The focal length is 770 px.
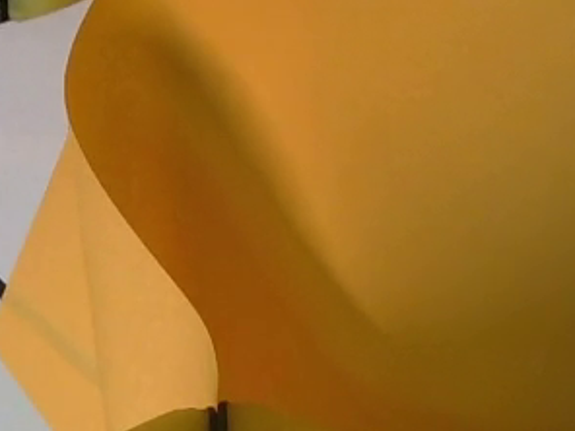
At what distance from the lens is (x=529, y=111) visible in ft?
0.300

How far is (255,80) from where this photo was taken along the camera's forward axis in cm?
11.3

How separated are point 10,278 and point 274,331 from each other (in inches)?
2.58

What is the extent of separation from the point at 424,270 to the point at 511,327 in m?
0.012

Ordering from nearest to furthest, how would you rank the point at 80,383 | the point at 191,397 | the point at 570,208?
the point at 570,208 → the point at 191,397 → the point at 80,383

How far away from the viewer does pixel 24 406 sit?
0.151 m

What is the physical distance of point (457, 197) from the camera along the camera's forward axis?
0.320ft

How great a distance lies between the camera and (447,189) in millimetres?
98

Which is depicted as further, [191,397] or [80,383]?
[80,383]

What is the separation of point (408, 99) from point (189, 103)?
0.118ft

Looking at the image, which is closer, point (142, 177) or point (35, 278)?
point (142, 177)

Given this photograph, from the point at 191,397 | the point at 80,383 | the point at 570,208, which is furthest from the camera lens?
the point at 80,383

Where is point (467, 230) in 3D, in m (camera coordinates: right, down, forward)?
(0.022, 0.002, 0.097)

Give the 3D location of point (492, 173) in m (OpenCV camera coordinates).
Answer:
(0.024, -0.005, 0.095)

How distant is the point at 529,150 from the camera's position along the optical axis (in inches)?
3.62

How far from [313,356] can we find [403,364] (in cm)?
1.4

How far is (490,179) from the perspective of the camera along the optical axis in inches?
3.73

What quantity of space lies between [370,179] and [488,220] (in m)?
0.017

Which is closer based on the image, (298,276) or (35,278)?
(298,276)

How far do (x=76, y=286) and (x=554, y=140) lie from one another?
0.287ft

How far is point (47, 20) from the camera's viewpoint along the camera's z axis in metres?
0.139

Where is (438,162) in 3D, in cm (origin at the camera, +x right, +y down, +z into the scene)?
(1.9, -0.7, 9.8)

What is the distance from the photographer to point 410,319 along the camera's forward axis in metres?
0.103
